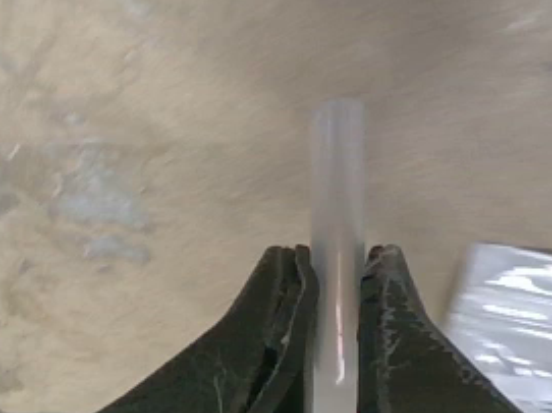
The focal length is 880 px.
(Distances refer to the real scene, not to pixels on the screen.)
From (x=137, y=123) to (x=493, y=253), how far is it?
7.7 centimetres

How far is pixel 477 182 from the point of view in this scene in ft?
0.563

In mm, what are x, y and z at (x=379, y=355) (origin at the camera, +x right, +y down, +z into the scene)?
(11, 16, 95)

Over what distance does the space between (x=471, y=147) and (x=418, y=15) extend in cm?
3.1

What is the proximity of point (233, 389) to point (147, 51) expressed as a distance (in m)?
0.089

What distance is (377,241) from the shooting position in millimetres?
185

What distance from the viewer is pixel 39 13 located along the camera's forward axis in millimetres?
158

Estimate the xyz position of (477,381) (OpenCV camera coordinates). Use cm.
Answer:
(2.1, 1.8, 8.8)

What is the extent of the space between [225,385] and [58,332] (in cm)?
13.6

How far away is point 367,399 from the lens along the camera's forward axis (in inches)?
3.30

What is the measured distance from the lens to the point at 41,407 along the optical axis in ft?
0.779

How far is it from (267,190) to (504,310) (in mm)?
59

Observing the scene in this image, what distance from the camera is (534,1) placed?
0.470 ft

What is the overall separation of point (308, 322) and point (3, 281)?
0.387ft

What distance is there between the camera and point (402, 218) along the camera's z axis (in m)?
0.180

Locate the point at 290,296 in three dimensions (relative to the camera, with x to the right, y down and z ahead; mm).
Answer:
(2, 11, 116)

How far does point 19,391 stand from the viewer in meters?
0.234

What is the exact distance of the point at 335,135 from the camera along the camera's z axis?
164mm
